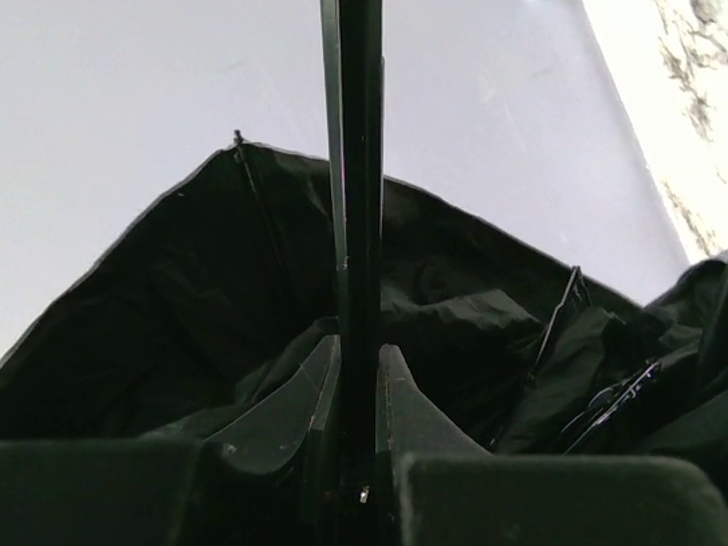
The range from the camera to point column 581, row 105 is 52cm.
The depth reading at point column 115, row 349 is 24cm.
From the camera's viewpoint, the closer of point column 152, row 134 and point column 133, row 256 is point column 133, row 256.
